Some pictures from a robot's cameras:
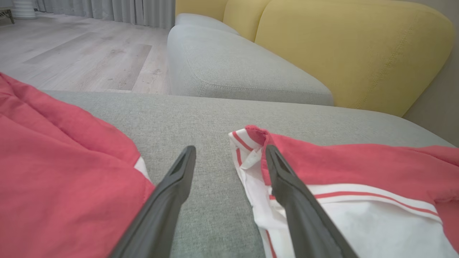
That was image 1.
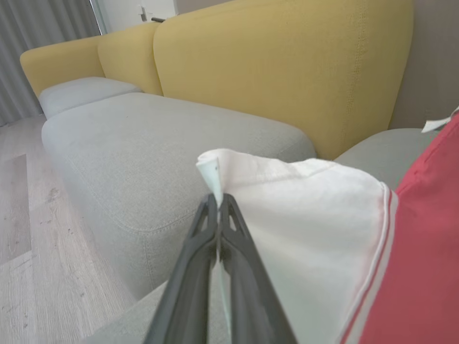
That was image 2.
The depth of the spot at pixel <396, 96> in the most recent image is 28.7 inches.
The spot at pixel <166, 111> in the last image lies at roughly 32.6 inches from the camera.
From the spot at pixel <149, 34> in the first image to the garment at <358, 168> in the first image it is 112.5 inches.
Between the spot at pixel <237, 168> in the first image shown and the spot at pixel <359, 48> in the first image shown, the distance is 28.8 inches.
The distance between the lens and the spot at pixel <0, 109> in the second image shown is 93.2 inches.
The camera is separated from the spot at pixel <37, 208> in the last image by 40.3 inches.
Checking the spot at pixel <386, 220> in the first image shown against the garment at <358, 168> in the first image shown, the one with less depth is the spot at pixel <386, 220> in the first image shown.
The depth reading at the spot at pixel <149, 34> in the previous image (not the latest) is 91.7 inches.
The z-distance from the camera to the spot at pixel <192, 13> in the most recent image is 40.9 inches.
